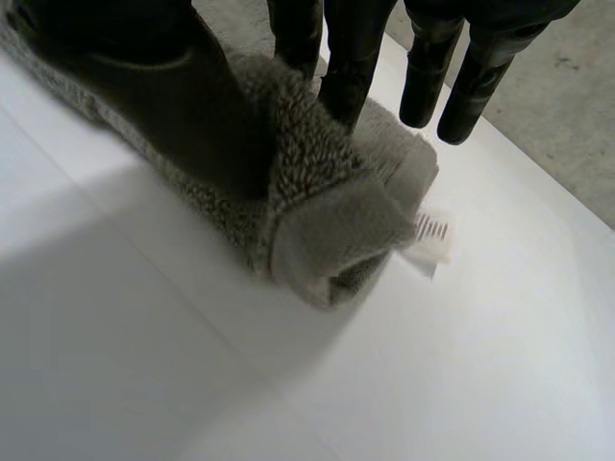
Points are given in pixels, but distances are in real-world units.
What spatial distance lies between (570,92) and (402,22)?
24.1 centimetres

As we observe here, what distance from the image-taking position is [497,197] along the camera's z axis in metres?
0.392

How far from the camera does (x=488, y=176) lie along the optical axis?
16.36 inches

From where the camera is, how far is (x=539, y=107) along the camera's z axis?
500 millimetres

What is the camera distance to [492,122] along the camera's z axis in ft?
1.749

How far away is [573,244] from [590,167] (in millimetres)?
161

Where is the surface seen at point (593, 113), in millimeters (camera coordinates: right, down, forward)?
(367, -144, 476)

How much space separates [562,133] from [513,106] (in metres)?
0.072

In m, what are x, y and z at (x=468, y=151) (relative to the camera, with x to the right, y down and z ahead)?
(0.189, -0.088, 0.434)

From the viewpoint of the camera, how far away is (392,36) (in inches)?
21.62

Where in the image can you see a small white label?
(432, 235)

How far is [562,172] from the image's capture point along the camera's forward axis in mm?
517

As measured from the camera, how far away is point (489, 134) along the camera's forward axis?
500 millimetres

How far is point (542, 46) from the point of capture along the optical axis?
47.4 cm

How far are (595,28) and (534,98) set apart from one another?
0.303ft
